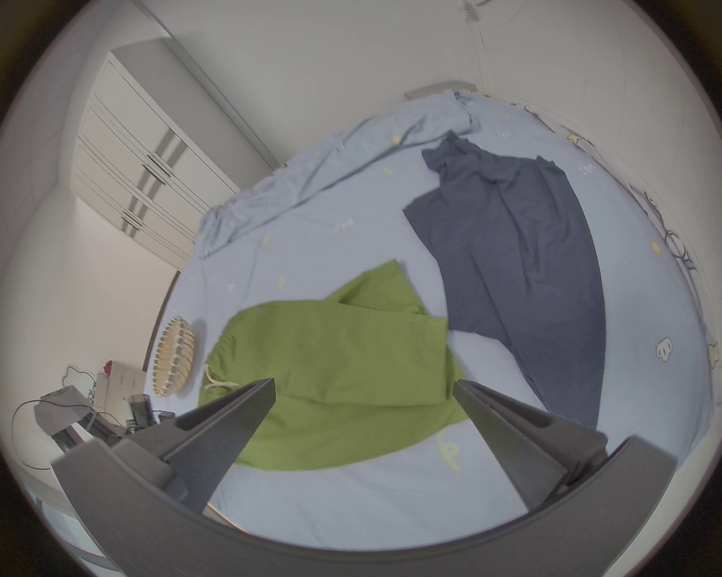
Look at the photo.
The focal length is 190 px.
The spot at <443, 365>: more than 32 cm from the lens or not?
no

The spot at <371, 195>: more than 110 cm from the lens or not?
no

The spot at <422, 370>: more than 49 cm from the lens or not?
no

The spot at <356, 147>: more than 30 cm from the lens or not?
yes

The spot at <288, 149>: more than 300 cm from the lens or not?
no

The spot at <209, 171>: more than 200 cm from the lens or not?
no

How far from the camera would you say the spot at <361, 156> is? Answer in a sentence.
The z-distance from the camera to the spot at <361, 156> is 54.4 cm.

